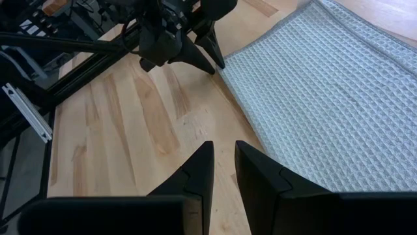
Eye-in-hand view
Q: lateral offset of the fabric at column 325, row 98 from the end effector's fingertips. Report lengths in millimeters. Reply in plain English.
Laterally, the fabric at column 325, row 98 lies away from the gripper tips by 135 mm right.

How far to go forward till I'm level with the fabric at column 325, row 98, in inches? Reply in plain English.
The remaining forward travel before the fingers are even with the fabric at column 325, row 98 is 6.1 in.

